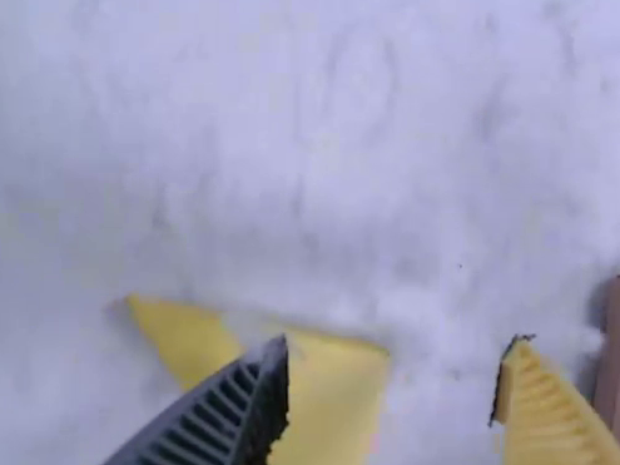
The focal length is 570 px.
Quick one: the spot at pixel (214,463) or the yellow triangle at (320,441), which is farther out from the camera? yellow triangle at (320,441)
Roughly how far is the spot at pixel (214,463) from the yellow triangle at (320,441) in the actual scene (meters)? 0.063
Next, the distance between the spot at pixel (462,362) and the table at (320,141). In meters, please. 0.072
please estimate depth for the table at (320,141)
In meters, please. 0.146
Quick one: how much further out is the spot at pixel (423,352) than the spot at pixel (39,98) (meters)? 0.023
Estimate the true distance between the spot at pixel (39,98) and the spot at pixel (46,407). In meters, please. 0.075
